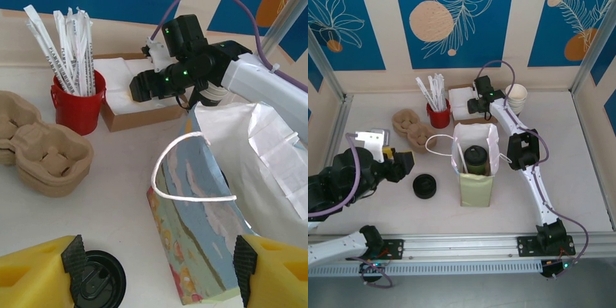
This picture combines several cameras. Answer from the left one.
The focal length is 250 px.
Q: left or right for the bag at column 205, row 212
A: Right
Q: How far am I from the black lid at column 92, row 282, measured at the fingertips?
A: 31.2 cm
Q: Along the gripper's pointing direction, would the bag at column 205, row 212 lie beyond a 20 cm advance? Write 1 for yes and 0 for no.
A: 0
